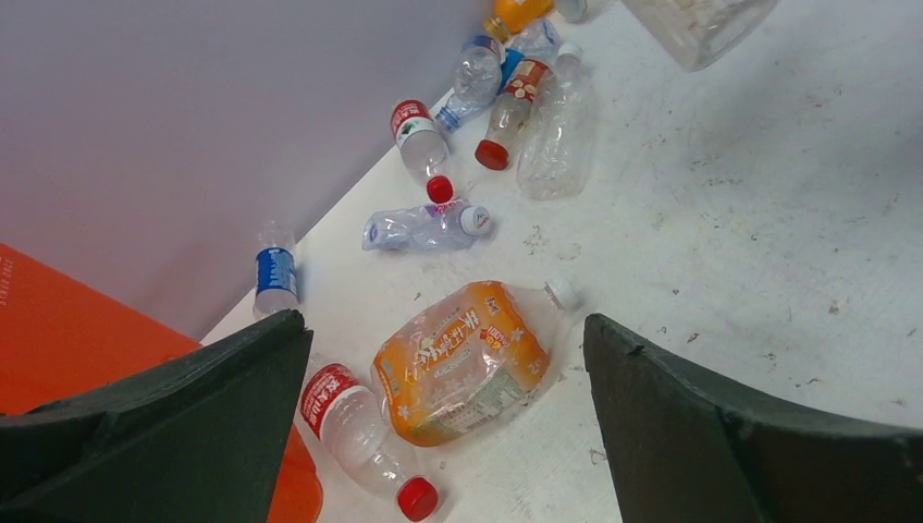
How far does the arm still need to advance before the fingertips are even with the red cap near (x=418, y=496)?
It's 1.6 centimetres.

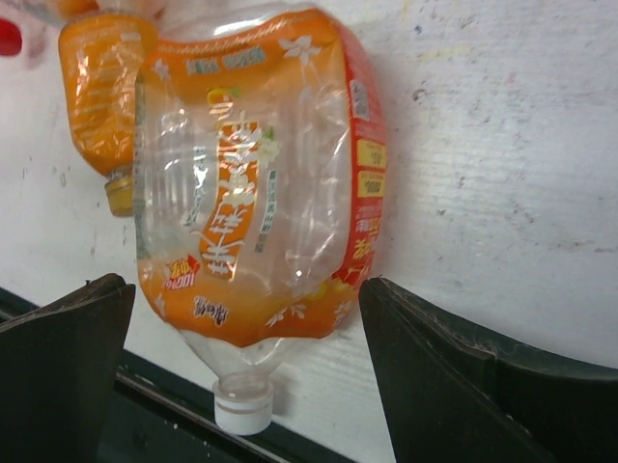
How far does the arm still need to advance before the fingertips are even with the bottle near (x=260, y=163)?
It's 5.9 centimetres.

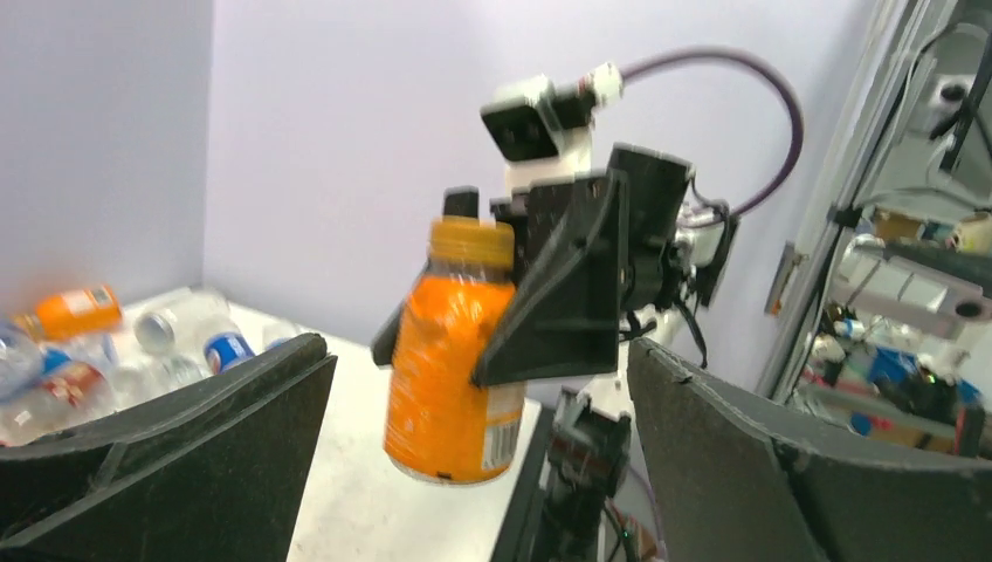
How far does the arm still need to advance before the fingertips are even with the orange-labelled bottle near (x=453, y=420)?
It's 1.0 centimetres.

